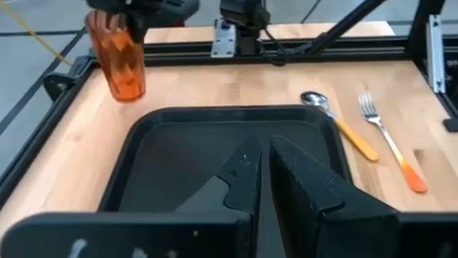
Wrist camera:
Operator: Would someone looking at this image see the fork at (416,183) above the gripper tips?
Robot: No
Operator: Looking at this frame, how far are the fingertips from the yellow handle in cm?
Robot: Approximately 43 cm
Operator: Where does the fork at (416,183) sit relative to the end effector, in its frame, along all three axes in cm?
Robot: Right: 25 cm / down: 20 cm / forward: 27 cm
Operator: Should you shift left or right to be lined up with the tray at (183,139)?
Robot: Left
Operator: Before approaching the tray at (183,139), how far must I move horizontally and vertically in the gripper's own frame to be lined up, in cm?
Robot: Left: 10 cm / down: 19 cm
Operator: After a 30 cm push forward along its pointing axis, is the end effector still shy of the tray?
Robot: Yes
